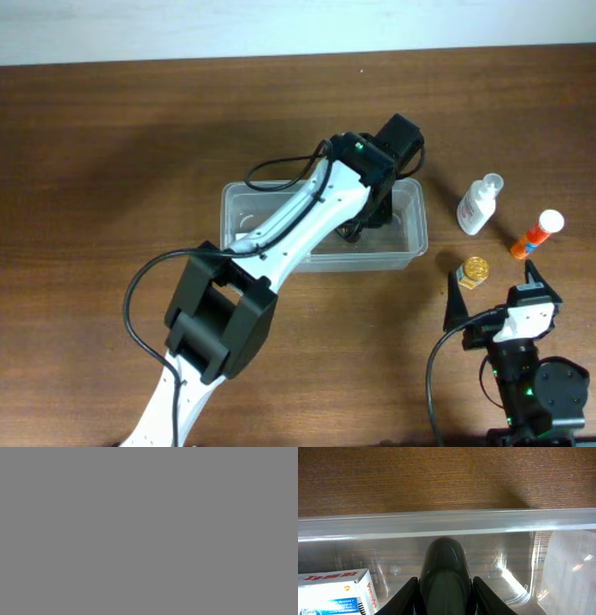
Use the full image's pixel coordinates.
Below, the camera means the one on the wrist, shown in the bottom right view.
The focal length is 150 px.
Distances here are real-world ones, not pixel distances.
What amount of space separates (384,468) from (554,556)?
17.4 cm

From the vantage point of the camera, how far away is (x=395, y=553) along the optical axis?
0.154m

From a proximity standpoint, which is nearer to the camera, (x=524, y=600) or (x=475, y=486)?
(x=475, y=486)

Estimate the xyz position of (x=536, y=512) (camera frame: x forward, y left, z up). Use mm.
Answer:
(148, -89, 19)

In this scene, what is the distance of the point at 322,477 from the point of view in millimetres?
135

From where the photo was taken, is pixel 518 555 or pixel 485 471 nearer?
pixel 485 471

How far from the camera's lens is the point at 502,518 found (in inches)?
5.89

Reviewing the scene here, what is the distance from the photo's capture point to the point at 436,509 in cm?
14.5

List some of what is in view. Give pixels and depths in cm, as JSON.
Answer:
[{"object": "dark bottle", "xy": [446, 570], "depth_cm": 8.0}]

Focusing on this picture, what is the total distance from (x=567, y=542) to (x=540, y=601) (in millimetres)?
85

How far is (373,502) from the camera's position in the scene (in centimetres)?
14.1

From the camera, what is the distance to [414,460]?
0.438 feet

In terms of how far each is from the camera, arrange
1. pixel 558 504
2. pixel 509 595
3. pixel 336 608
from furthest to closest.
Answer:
pixel 509 595 > pixel 558 504 > pixel 336 608

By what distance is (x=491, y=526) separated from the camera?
0.151 metres

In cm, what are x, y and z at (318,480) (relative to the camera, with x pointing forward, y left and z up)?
(13.5, 11.6, 4.6)

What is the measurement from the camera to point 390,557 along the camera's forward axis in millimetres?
155

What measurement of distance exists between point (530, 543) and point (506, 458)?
3.41 inches

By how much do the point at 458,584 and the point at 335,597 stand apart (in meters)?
0.112
